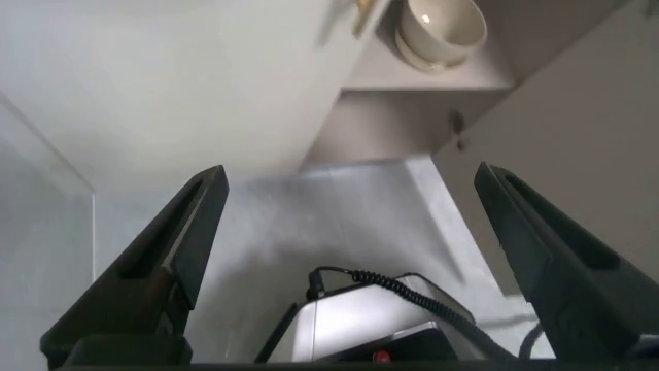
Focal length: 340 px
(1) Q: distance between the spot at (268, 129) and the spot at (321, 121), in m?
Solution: 0.085
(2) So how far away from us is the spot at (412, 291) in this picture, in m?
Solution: 0.583
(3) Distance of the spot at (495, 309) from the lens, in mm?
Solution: 900
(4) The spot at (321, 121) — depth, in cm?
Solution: 53.7
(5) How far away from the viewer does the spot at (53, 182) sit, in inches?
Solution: 19.8
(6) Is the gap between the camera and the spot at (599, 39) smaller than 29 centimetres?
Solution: no
